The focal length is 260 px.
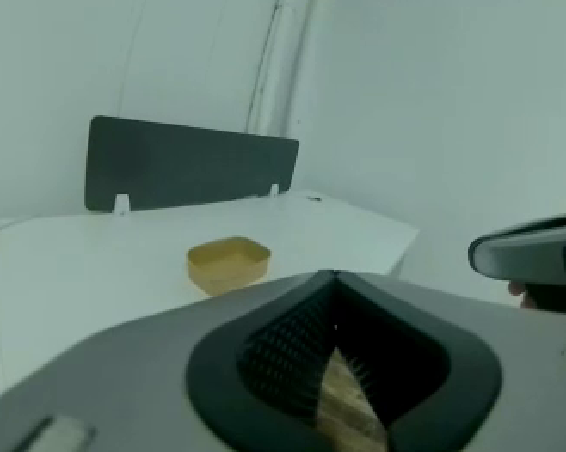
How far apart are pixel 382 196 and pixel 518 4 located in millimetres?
1095

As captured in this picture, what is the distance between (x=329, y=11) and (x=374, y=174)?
2.805 ft

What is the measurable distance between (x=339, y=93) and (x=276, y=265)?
89.1cm

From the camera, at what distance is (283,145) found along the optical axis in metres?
1.038

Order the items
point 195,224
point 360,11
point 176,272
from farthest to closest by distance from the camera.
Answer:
point 360,11, point 195,224, point 176,272

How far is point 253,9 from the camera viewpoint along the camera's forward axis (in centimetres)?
78.3

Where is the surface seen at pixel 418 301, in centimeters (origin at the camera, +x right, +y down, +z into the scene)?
(4.2, 2.6, 7.8)

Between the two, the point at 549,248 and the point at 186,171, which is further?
the point at 186,171

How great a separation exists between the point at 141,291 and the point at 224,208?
1.532 feet

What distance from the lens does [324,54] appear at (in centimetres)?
106.1

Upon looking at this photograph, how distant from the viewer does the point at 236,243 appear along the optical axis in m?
0.632

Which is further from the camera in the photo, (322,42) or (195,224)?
(322,42)

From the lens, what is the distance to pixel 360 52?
0.984 m

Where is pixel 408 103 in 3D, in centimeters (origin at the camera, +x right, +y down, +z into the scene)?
(54.0, -51.0, 94.0)

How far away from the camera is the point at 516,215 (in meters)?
0.813

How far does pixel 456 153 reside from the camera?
886 mm

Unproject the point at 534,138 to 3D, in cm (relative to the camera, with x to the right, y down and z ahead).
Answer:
(98.5, -27.8, 69.3)

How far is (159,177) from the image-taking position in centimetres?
72.3

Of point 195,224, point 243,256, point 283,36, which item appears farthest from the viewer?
point 283,36

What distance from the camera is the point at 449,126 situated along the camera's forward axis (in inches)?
34.34

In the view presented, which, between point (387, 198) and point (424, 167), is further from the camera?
point (387, 198)

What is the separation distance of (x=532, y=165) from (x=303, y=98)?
3.429 feet

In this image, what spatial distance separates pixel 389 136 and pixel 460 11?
0.679 m
